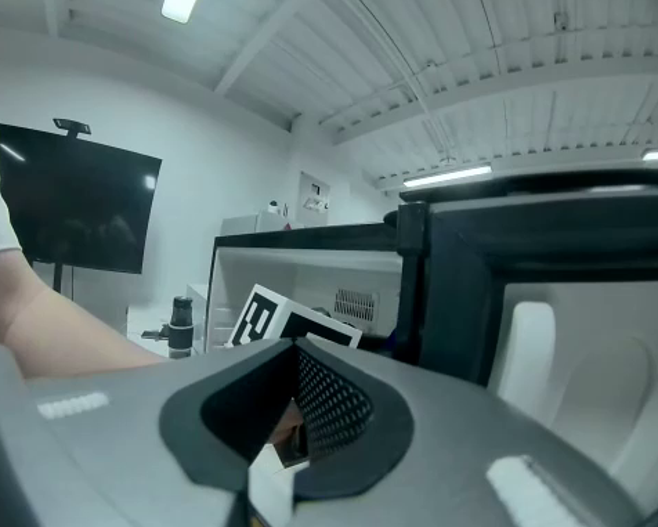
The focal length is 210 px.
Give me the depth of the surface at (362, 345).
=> Approximately 26.8 centimeters.
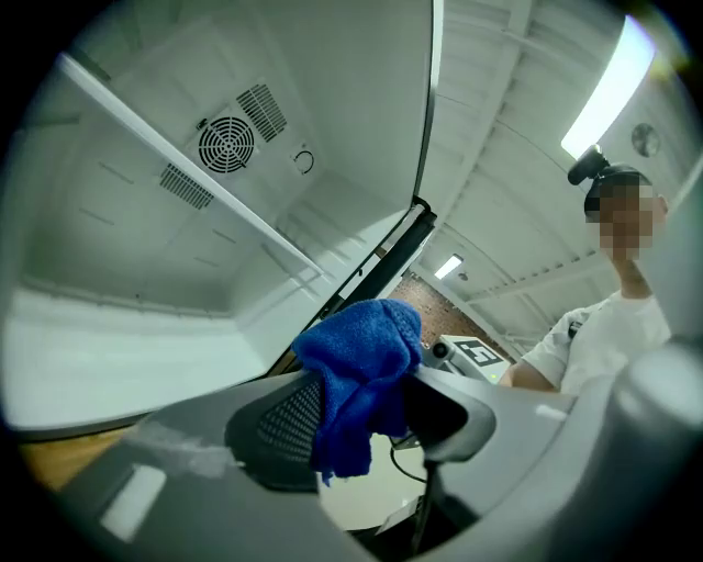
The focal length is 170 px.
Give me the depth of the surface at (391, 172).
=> Approximately 23.2 centimeters.
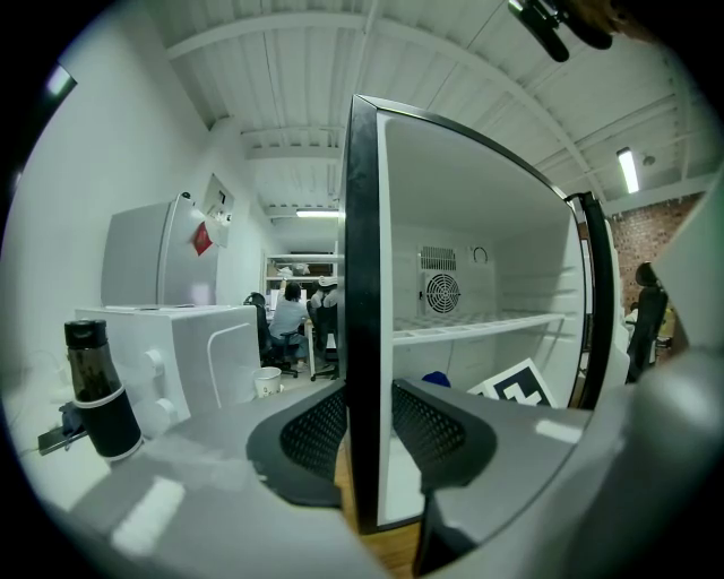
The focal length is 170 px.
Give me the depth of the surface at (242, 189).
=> Approximately 164.7 centimeters.
